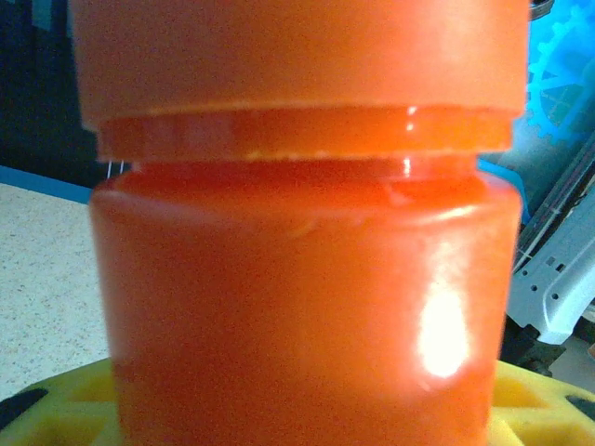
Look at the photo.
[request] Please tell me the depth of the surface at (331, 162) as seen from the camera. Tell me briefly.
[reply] Around 0.043 m.
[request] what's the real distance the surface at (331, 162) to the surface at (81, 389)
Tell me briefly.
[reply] Straight line: 0.060 m.
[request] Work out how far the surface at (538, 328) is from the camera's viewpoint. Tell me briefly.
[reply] Approximately 0.336 m.
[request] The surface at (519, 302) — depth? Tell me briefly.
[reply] About 0.356 m from the camera.
